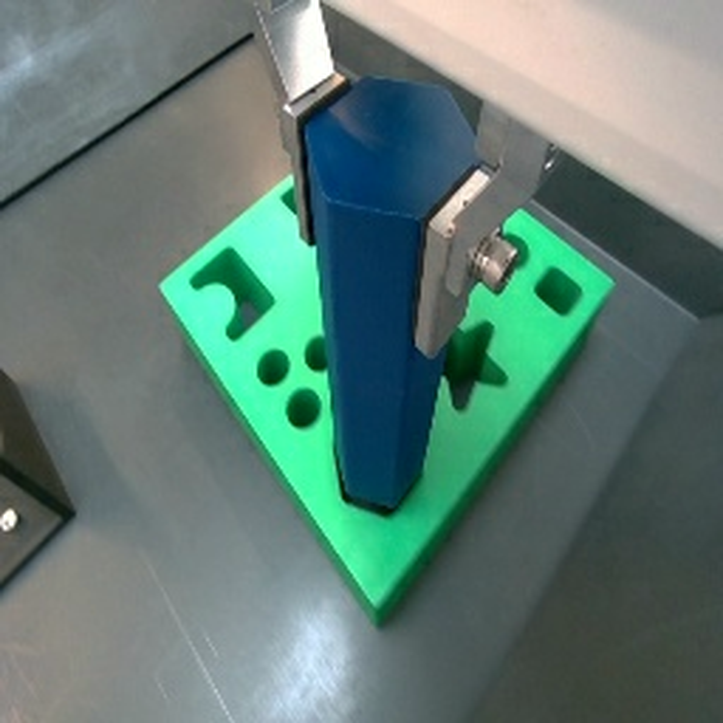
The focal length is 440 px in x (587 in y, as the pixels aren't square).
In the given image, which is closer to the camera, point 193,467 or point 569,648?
point 569,648

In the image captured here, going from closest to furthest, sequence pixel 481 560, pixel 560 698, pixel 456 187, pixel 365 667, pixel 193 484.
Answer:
pixel 456 187 → pixel 560 698 → pixel 365 667 → pixel 481 560 → pixel 193 484

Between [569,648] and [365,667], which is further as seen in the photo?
[365,667]

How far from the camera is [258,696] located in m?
0.25

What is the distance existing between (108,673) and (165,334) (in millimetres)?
188

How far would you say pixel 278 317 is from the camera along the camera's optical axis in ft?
0.99

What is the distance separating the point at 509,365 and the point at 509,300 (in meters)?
0.04

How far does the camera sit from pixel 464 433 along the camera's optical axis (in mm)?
258

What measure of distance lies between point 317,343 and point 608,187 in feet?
0.83

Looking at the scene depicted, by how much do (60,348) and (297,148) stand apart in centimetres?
32.8

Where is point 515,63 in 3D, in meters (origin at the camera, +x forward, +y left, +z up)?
(0.073, -0.027, 0.037)

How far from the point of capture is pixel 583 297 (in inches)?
11.52

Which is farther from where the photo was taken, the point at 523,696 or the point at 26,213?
the point at 26,213

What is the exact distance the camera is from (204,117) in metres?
0.48

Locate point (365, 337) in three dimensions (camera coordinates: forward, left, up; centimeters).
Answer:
(14.5, -0.4, 0.6)

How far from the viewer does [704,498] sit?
0.714ft

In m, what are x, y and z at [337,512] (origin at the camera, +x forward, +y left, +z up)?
(0.242, 0.009, -0.062)

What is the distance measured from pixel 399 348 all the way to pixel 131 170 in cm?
42.3

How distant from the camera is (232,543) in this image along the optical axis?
29.0cm

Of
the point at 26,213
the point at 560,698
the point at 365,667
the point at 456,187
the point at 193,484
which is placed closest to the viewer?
the point at 456,187

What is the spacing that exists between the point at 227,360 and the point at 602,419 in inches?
10.33

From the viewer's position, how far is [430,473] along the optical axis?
0.25m

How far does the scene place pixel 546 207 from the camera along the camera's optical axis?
396mm
